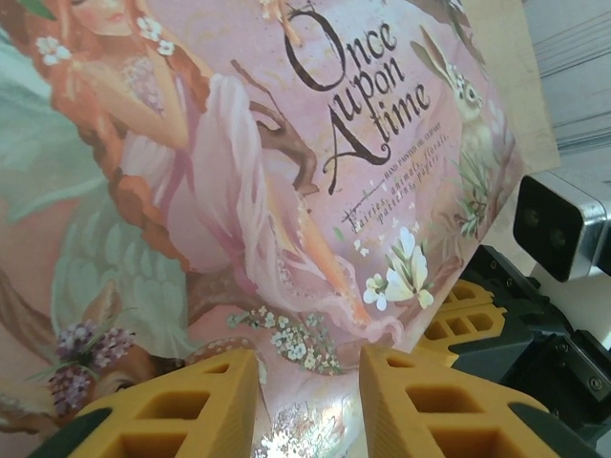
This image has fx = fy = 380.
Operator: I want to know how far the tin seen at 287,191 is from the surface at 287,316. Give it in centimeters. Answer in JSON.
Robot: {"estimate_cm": 3.6}
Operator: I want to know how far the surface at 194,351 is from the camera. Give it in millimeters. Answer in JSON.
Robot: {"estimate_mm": 92}
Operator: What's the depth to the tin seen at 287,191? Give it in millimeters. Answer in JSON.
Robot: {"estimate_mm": 110}
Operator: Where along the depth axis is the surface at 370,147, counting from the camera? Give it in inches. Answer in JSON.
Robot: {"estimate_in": 5.0}
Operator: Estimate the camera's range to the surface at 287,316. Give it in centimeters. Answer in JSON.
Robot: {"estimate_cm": 10.8}
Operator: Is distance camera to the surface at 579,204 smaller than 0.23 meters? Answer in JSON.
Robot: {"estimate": true}
